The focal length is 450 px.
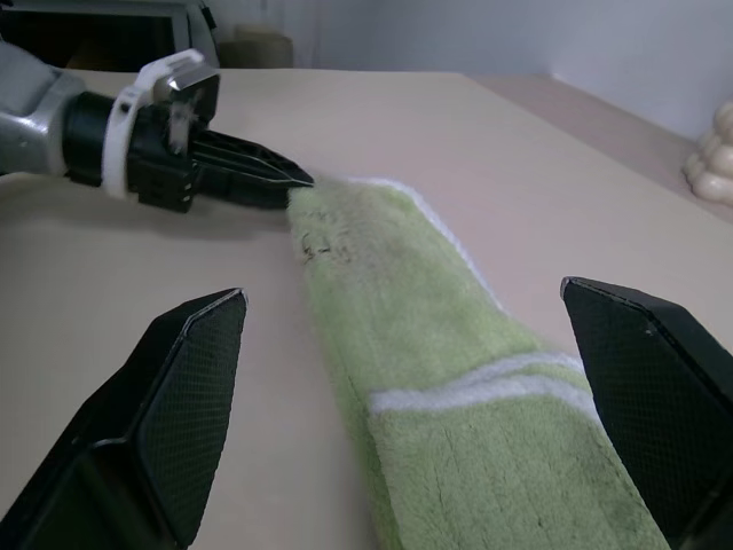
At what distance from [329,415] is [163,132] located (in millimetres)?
176

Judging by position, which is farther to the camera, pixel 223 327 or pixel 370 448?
pixel 370 448

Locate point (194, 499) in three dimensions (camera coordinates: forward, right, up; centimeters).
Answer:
(7.1, -2.6, -3.5)

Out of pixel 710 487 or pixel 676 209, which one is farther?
pixel 676 209

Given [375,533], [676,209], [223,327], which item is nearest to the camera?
[223,327]

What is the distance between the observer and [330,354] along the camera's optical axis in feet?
0.704

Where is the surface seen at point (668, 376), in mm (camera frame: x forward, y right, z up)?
(68, 46, -16)

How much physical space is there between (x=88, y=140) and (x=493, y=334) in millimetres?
238

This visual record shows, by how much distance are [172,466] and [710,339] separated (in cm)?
8.2

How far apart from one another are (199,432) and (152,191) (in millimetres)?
219

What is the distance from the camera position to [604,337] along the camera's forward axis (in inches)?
3.42

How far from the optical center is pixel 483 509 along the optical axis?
0.482 ft

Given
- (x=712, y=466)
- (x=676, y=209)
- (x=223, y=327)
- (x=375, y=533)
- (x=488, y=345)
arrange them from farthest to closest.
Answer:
(x=676, y=209) > (x=488, y=345) > (x=375, y=533) > (x=223, y=327) > (x=712, y=466)

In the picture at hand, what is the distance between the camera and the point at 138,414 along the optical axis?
0.058 m

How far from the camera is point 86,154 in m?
0.247

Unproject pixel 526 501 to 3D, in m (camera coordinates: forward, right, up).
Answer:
(0.148, 0.054, -0.075)

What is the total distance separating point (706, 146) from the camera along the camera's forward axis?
1.510ft

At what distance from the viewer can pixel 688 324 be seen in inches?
2.81

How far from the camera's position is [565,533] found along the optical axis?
0.139 metres

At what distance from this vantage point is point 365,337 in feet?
0.721

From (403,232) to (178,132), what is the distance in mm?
144
